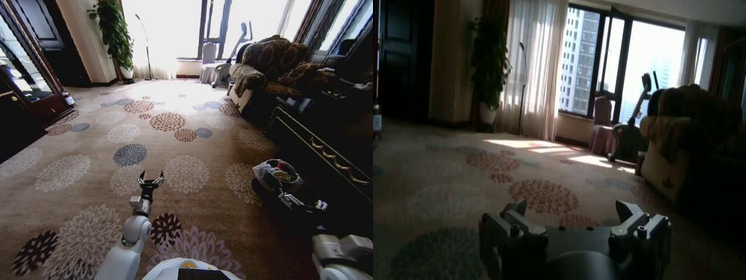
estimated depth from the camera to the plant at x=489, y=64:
3.27 meters.
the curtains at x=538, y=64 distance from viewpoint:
4.04 meters.
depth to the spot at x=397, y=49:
3.12 meters.
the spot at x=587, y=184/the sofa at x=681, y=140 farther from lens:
The spot at x=587, y=184.
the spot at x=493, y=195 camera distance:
1.37 meters.
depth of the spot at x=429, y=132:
2.74 meters.
